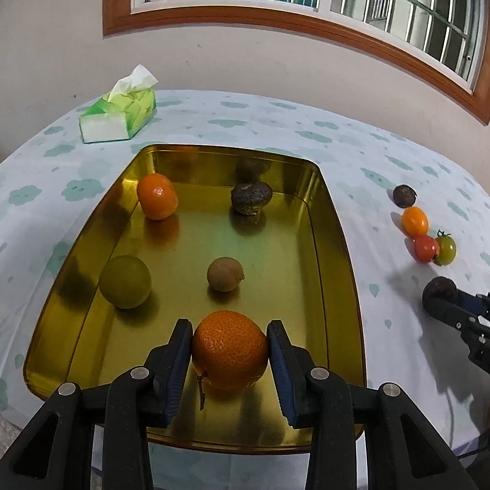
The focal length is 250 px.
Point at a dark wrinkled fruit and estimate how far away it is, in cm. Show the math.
Position in the image: (248, 199)
Endpoints: (231, 200), (271, 197)
Apparent size = sqrt((271 - 231)**2 + (200 - 197)**2) = 40 px
Actual size ~ 3.6 cm
Depth = focal length * actual size / apparent size = 250 * 3.6 / 40 = 22.5 cm
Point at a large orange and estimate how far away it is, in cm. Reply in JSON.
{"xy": [228, 346], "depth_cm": 10.6}
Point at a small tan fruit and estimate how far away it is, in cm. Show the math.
Position in the image: (226, 273)
Endpoints: (211, 287), (238, 261)
Apparent size = sqrt((238 - 211)**2 + (287 - 261)**2) = 37 px
Actual size ~ 2.6 cm
Depth = focal length * actual size / apparent size = 250 * 2.6 / 37 = 17.6 cm
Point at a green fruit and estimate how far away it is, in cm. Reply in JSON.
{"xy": [125, 278], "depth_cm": 14.9}
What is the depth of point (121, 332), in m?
0.156
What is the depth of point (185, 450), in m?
0.114
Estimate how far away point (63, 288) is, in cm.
12.6
